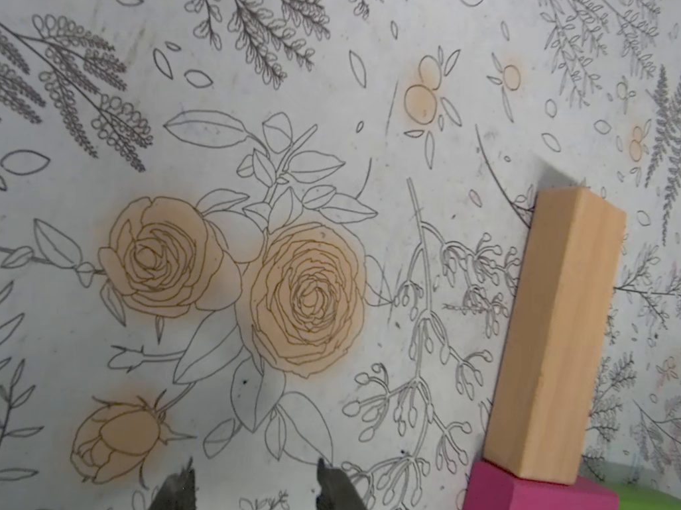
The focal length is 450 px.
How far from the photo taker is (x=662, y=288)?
0.744ft

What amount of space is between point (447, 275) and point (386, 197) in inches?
1.30

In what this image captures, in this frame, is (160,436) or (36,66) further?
(160,436)

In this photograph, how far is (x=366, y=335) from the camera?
5.20 inches

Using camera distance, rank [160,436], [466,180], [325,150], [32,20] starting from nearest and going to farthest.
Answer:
[32,20], [160,436], [325,150], [466,180]

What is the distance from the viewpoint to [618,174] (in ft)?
0.663

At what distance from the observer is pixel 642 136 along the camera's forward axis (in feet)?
0.689

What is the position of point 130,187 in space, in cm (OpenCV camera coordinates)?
(-4.6, -1.4, 9.0)

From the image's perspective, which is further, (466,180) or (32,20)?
(466,180)

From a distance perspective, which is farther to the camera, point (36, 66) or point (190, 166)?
point (190, 166)

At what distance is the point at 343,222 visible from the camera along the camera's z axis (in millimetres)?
125

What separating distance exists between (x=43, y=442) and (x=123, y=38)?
82 mm

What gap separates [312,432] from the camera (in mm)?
123

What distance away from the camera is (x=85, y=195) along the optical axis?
0.278 ft

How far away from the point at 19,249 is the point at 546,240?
0.512ft

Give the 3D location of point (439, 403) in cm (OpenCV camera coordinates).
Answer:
(2.9, 4.3, 15.1)

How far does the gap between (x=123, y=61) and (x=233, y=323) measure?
2.43 inches

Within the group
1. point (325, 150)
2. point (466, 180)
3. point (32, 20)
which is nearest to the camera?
point (32, 20)

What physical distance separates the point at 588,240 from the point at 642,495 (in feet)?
0.352

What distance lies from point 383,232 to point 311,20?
0.057 metres

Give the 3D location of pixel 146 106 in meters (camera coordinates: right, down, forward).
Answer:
(-0.043, -0.031, 0.091)

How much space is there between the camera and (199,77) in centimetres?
9.8

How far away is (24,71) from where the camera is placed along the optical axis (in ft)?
0.250
